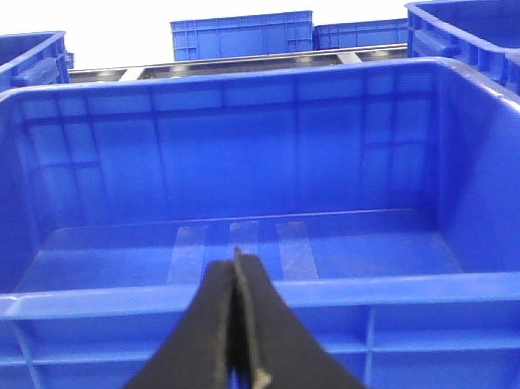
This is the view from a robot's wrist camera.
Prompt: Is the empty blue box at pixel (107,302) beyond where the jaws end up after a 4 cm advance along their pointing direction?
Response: Yes

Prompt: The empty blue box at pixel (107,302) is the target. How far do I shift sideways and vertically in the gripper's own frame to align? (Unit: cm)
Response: It's 4.9 cm left and 4.9 cm down.

